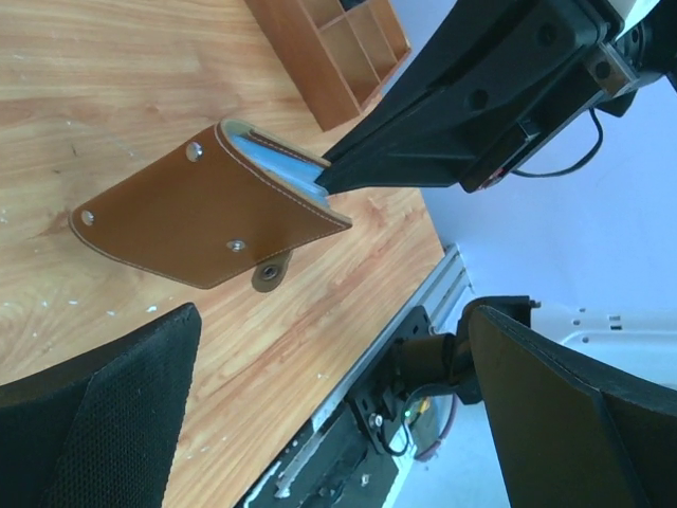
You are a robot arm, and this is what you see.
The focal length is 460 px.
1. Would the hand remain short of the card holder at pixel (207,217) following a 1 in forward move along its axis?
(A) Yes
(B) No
A
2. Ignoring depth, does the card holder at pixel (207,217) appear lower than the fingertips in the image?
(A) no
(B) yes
A
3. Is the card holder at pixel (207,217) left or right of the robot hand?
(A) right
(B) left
B
